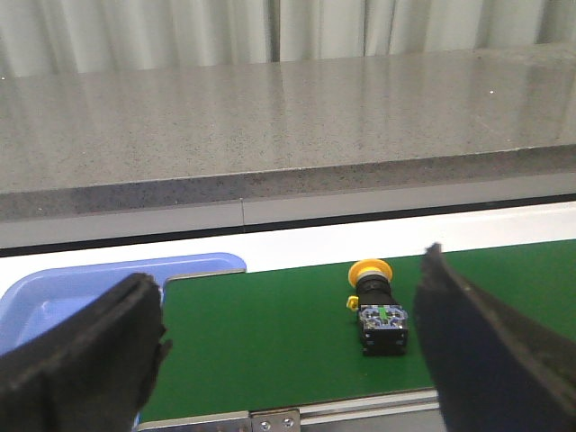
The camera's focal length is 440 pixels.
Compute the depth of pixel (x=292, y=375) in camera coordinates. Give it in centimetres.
around 33.2 centimetres
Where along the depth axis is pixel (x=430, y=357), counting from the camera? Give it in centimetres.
around 10.2 centimetres
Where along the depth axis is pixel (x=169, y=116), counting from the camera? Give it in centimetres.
around 79.9 centimetres
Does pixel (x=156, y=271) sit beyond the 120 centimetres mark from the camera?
no
